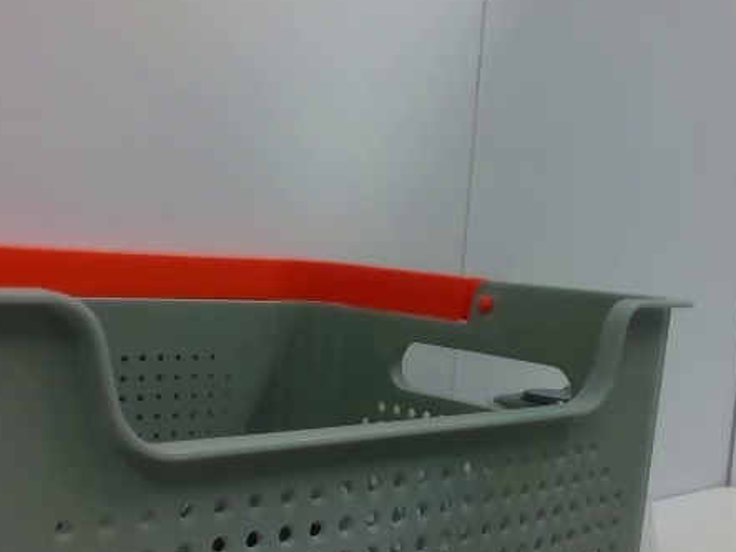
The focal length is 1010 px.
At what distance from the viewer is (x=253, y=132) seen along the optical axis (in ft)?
1.864

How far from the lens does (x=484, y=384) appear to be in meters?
0.714

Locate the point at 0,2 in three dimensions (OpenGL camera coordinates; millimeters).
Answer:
(-169, 126, -472)

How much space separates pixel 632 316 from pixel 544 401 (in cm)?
24.8

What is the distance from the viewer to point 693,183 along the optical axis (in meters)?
0.851

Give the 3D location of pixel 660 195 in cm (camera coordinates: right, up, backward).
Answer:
(23.4, 6.4, -82.2)

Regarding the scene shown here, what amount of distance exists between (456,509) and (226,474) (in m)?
0.089

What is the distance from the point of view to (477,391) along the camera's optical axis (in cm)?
70.8

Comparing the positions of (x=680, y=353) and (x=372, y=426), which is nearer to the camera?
(x=372, y=426)

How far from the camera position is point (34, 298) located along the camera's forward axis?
0.689 ft

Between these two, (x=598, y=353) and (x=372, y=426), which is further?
(x=598, y=353)

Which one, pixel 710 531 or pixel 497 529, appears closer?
pixel 497 529

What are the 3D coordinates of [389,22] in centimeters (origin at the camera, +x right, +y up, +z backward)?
(1.3, 15.4, -62.3)

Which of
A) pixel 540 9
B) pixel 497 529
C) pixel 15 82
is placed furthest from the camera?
pixel 540 9

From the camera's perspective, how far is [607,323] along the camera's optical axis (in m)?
0.361

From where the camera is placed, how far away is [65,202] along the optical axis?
0.500m

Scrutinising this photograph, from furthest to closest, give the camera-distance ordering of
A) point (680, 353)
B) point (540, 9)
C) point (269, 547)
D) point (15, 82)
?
1. point (680, 353)
2. point (540, 9)
3. point (15, 82)
4. point (269, 547)

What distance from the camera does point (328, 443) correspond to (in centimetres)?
26.4

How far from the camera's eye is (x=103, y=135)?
510mm

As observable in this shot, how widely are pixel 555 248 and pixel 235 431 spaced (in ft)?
0.997

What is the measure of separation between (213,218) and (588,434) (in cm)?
27.1

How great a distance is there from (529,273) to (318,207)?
7.73 inches

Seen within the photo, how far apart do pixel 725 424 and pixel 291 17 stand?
0.580 meters
